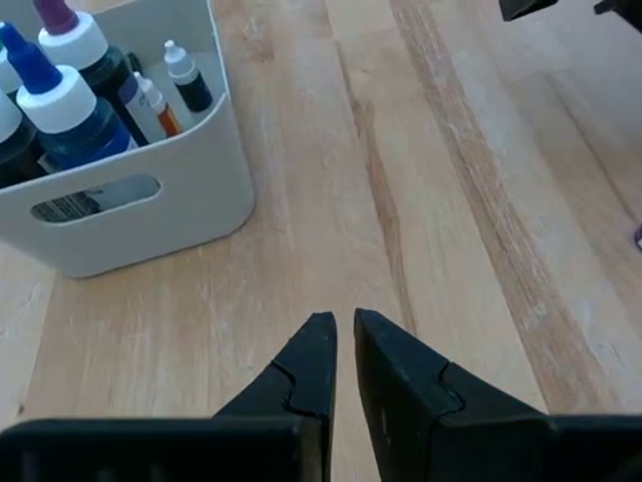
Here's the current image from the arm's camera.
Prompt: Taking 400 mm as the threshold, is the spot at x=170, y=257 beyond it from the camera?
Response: no

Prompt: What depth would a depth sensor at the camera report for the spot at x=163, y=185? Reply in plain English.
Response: About 194 mm.

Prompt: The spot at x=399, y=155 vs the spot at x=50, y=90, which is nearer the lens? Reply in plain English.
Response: The spot at x=50, y=90 is closer.

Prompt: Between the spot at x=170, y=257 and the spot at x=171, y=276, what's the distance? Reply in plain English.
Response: Estimated: 13 mm.

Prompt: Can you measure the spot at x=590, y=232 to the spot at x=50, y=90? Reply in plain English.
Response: Best guess: 249 mm.

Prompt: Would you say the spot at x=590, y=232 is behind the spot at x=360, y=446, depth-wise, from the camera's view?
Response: yes

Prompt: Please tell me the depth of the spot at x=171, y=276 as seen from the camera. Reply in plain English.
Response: 231 mm.

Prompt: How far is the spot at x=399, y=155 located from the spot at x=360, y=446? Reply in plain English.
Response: About 158 mm apart.

